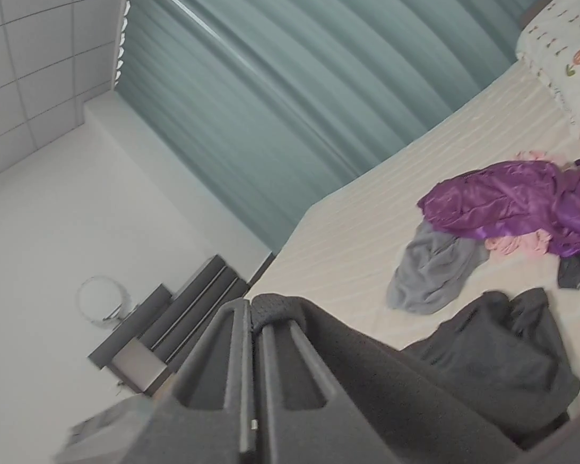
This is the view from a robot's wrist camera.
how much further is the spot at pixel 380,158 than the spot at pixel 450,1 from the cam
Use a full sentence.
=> With the spot at pixel 450,1 set to zero depth, the spot at pixel 380,158 sits at 83 cm.
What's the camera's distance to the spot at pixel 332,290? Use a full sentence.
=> The distance from the camera to the spot at pixel 332,290 is 92 cm.
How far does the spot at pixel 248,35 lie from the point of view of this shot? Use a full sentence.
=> The camera's distance to the spot at pixel 248,35 comes out to 152 cm.
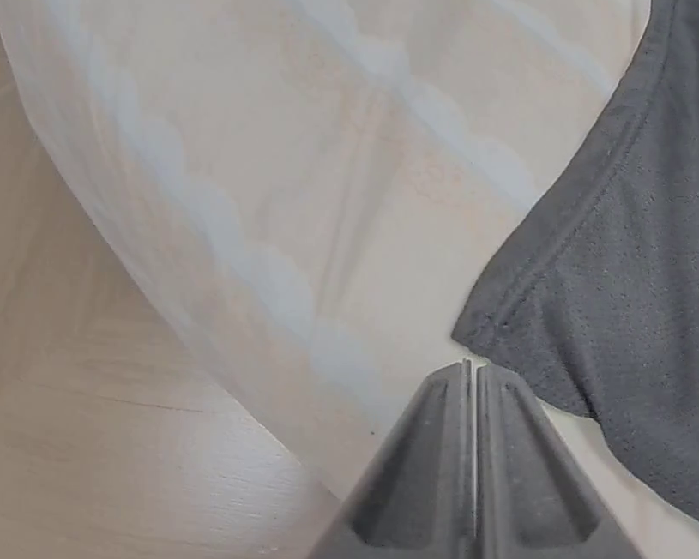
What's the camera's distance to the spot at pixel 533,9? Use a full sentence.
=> The distance from the camera to the spot at pixel 533,9 is 15 cm.
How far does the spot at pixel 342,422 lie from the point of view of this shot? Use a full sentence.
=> The camera's distance to the spot at pixel 342,422 comes out to 13 cm.
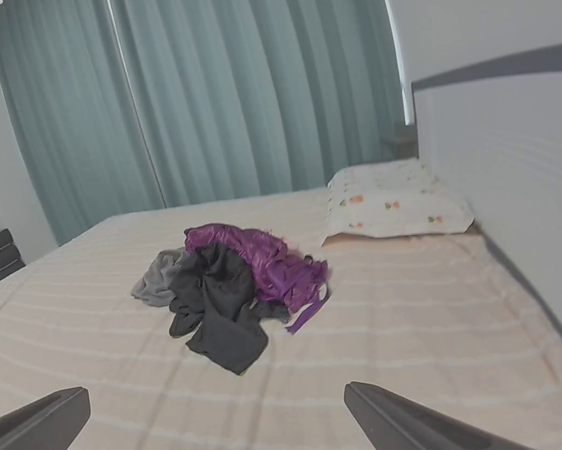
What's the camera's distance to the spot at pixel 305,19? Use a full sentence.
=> The distance from the camera to the spot at pixel 305,19 is 144 cm.
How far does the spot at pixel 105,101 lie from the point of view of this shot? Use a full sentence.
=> The camera's distance to the spot at pixel 105,101 comes out to 176 cm.
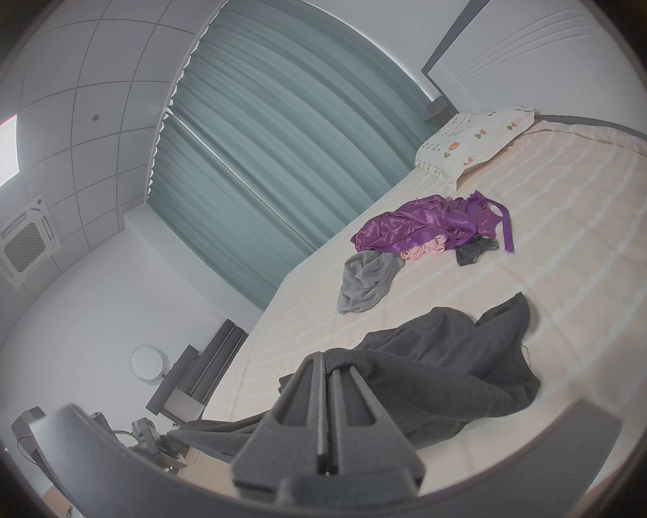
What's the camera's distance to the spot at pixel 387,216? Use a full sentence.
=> The distance from the camera to the spot at pixel 387,216 is 52 cm.
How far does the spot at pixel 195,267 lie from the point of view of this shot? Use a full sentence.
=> The camera's distance to the spot at pixel 195,267 comes out to 248 cm.
